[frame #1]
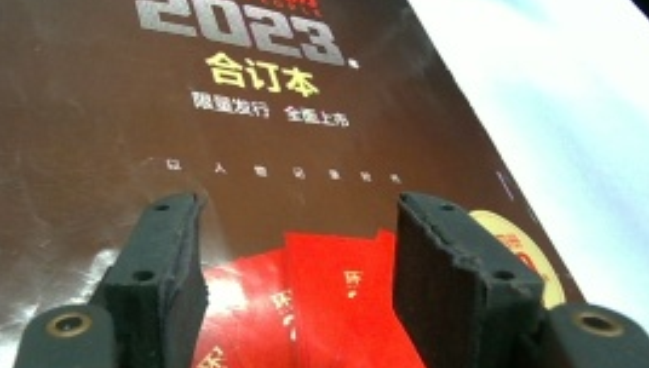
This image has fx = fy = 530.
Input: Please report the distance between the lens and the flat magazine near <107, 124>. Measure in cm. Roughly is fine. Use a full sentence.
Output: In this image, the depth of the flat magazine near <107, 124> is roughly 12 cm.
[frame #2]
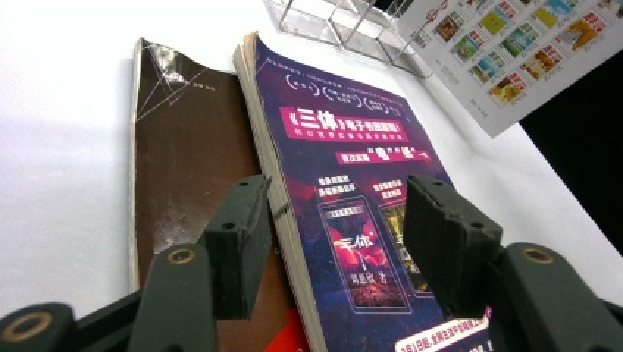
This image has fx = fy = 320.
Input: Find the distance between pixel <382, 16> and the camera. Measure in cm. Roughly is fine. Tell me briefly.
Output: Measured from the camera, pixel <382, 16> is 47 cm away.
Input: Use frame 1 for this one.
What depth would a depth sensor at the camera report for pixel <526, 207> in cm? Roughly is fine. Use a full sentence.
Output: Seen from the camera, pixel <526, 207> lies at a depth of 21 cm.
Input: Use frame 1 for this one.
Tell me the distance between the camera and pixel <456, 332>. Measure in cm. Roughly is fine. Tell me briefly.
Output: The camera sees pixel <456, 332> at a depth of 8 cm.
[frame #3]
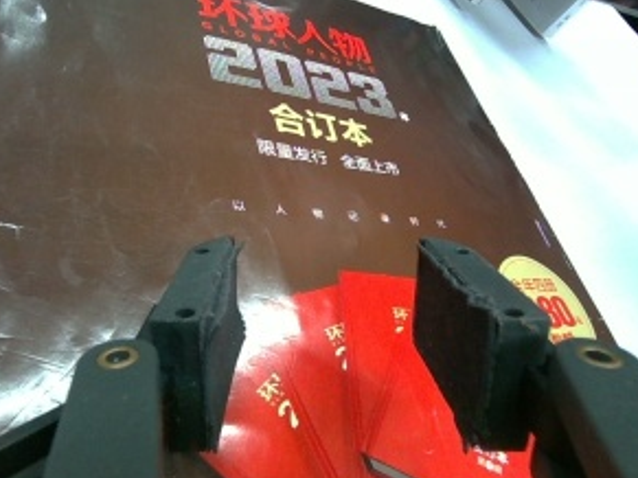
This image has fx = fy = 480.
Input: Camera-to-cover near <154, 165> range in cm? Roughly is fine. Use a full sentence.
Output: Measured from the camera, the cover near <154, 165> is 12 cm away.
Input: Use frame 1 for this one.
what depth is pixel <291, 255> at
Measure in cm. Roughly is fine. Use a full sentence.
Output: The distance between the camera and pixel <291, 255> comes out to 13 cm.
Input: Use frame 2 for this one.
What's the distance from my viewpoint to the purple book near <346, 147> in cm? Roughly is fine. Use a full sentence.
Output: From where the picture was taken, the purple book near <346, 147> is about 22 cm away.
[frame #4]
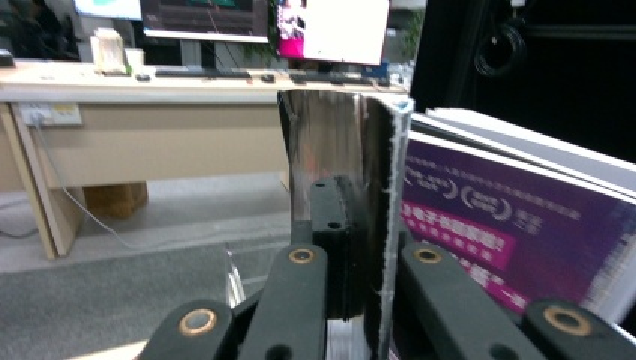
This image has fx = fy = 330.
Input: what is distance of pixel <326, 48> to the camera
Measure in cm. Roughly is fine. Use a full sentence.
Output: The distance between the camera and pixel <326, 48> comes out to 182 cm.
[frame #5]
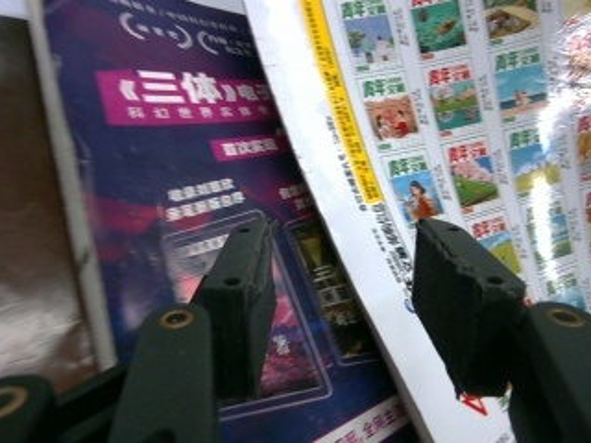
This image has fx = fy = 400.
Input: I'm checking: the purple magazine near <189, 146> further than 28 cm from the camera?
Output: No.
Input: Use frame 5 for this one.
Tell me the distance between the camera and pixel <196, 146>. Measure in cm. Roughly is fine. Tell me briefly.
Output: The depth of pixel <196, 146> is 16 cm.
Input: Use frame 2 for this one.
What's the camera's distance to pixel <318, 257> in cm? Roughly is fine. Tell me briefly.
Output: Looking through the camera, pixel <318, 257> is about 15 cm away.
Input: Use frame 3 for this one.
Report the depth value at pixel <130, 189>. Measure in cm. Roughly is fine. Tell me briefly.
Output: The camera is separated from pixel <130, 189> by 12 cm.
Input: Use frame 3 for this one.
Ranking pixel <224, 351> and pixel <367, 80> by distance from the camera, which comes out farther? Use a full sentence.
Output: Of pixel <224, 351> and pixel <367, 80>, the more distant from the viewpoint is pixel <367, 80>.
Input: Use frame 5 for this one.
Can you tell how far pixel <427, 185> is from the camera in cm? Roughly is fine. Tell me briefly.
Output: In camera coordinates, pixel <427, 185> has a depth of 19 cm.
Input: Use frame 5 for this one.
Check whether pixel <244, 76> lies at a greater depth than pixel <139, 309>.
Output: Yes.
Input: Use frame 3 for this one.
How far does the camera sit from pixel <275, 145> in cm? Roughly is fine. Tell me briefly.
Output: The distance between the lens and pixel <275, 145> is 15 cm.
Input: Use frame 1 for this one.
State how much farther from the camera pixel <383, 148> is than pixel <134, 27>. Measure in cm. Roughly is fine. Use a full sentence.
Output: How much farther pixel <383, 148> is than pixel <134, 27> from the camera: 4 cm.
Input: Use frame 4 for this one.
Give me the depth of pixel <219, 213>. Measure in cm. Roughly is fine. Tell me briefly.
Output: In camera coordinates, pixel <219, 213> has a depth of 185 cm.
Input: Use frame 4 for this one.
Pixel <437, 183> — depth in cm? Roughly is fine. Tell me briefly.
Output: The z-distance from the camera to pixel <437, 183> is 22 cm.
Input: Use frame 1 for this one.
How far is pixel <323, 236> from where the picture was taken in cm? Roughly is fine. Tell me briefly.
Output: The camera is separated from pixel <323, 236> by 14 cm.
